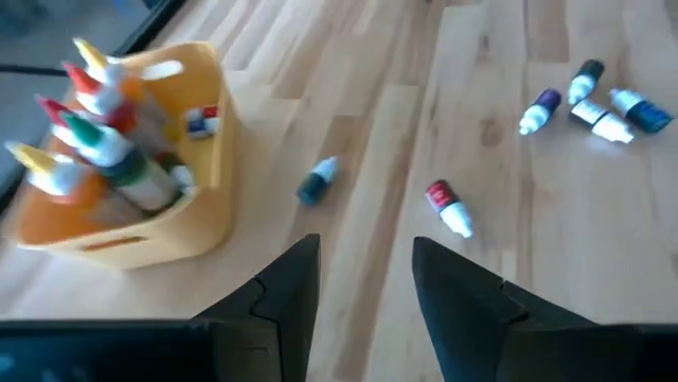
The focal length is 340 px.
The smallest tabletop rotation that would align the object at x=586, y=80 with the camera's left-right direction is 54°.
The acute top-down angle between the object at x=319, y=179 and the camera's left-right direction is 56°.
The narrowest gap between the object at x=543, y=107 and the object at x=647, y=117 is 4.2 centimeters.
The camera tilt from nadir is 34°.
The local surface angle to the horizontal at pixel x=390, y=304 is 0°.
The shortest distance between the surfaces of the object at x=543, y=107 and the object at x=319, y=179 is 16.1 centimeters.
